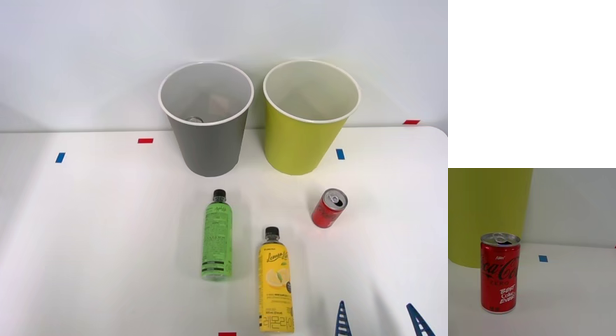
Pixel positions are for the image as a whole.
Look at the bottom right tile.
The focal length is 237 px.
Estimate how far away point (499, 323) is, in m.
0.32
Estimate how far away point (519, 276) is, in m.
0.45
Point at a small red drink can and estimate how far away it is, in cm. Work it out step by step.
Position in the image: (500, 273)
Edge pixels: (500, 233), (500, 313)
Size in the image = 313 − 233 = 80 px
Physical size ≈ 11.1 cm
Depth = focal length × physical size / size in the image = 237 × 11.1 / 80 = 32.9 cm
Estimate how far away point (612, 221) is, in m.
0.62
